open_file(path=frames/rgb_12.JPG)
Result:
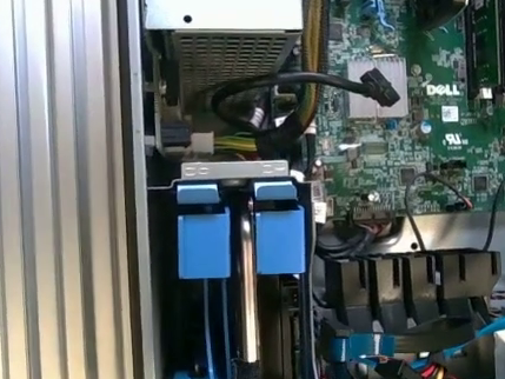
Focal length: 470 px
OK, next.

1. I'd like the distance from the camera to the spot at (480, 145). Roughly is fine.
35cm
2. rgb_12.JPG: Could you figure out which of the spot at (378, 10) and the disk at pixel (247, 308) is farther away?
the spot at (378, 10)
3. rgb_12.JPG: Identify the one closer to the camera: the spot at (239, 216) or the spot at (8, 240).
the spot at (239, 216)
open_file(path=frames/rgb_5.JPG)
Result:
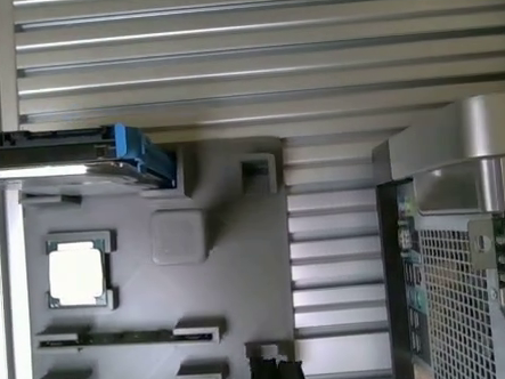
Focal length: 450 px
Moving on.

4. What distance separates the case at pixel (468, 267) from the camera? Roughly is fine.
25cm
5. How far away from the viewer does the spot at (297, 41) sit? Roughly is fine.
39cm
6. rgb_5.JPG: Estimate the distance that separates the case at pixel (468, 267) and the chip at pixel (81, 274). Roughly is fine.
28cm
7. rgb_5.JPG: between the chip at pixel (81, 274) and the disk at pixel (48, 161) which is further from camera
the chip
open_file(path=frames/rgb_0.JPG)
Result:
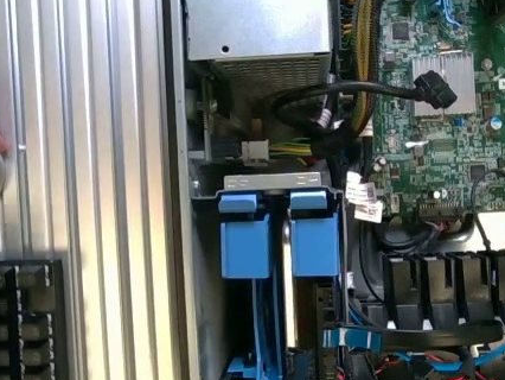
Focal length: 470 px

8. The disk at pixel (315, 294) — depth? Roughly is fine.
22cm
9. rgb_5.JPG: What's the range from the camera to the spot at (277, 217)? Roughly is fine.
37cm
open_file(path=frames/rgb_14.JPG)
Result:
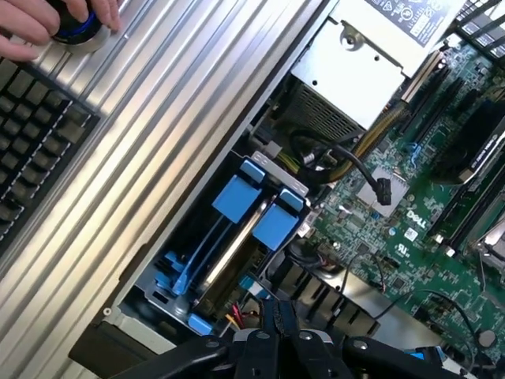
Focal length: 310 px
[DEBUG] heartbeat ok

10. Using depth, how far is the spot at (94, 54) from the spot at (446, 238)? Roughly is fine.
44cm
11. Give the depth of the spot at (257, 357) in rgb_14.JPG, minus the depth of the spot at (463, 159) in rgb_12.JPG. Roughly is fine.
-27cm
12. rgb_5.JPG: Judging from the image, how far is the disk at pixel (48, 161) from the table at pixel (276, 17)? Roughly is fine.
25cm
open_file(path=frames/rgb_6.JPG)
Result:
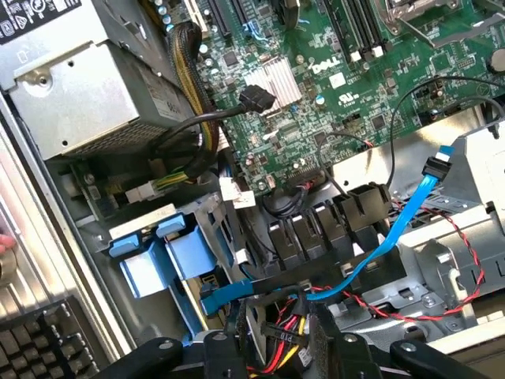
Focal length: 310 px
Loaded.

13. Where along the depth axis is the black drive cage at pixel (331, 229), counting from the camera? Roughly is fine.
25cm
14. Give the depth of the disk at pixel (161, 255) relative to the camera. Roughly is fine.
20cm
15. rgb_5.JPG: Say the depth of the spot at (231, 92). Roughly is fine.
38cm
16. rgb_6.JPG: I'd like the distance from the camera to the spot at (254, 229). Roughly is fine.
33cm
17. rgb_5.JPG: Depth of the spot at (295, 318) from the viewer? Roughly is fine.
37cm
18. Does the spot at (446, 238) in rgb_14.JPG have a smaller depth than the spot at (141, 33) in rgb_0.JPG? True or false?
true
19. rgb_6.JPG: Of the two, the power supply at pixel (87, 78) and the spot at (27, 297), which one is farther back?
the spot at (27, 297)
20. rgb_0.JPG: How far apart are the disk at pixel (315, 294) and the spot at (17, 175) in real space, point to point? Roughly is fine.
30cm
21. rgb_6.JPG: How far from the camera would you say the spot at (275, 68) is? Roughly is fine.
30cm
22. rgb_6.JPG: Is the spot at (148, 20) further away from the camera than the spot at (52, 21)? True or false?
true
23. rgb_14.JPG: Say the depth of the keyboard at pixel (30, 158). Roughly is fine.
33cm
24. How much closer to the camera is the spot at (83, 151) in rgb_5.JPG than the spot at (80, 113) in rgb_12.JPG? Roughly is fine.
12cm
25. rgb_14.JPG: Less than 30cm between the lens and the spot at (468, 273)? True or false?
false
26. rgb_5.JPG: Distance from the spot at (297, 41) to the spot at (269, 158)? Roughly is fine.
12cm
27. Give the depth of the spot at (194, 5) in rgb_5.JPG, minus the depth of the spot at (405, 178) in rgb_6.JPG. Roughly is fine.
7cm
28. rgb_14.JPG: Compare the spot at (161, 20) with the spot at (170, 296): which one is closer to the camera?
the spot at (170, 296)
